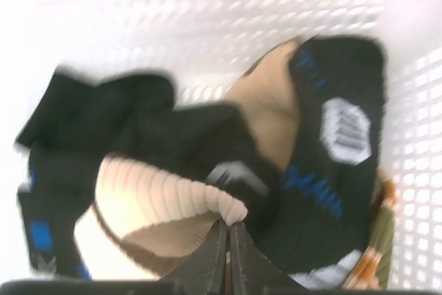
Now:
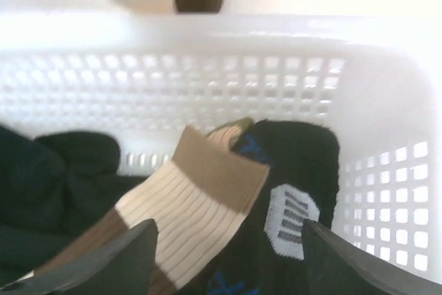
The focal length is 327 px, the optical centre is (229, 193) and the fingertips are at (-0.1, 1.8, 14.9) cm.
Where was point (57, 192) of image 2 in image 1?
[129, 123]
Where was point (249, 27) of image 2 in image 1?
out of view
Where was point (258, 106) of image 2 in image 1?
[309, 22]
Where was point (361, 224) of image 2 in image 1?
[412, 126]
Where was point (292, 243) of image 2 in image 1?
[349, 148]
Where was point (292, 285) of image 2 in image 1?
[352, 183]
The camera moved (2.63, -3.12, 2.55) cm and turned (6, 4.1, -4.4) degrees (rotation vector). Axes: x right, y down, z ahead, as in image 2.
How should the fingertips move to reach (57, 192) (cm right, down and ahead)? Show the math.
Same point in image 1: (129, 123)
Lens distortion: small
Without the rotation = (129, 123) rotated by (-6, -4.1, 4.4) degrees = (109, 149)
Parallax in x = 109 - 57 = 52 px
Pixels from centre = 109 - 229 = -120 px
Depth = (focal length * move right - pixels from centre * move ahead) / parallax = (327 * 2.63 - (-120) * 2.55) / 52 = (860.01 - (-306)) / 52 = 1166.01 / 52 = 22.4 cm
Right of the camera ≈ -11.9 cm
Down from the camera ≈ 0.0 cm
From the fingertips = (right, down, depth) - fingertips = (-11.9, 0.0, 22.4) - (-0.1, 1.8, 14.9) = (-11.8, -1.8, 7.5) cm
Between the fingers? no
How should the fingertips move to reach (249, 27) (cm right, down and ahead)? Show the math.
Same point in image 1: out of view, so can't triangulate
Depth ≈ 14.6 cm
Right of the camera = (x - centre x) * depth / focal length = (249 - 229) * 14.6 / 327 = 0.9 cm
Down from the camera = (y - centre y) * depth / focal length = (27 - 193) * 14.6 / 327 = -7.4 cm
From the fingertips = (right, down, depth) - fingertips = (0.9, -7.4, 14.6) - (-0.1, 1.8, 14.9) = (1.0, -9.2, -0.3) cm
Between the fingers? no
